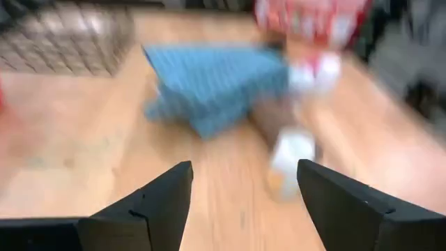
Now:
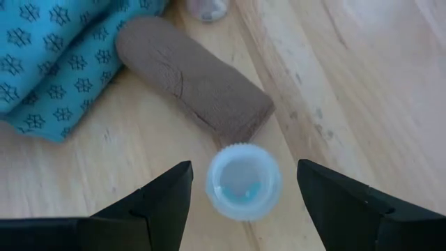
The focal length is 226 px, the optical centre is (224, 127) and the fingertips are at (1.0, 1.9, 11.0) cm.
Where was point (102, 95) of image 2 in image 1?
[230, 130]
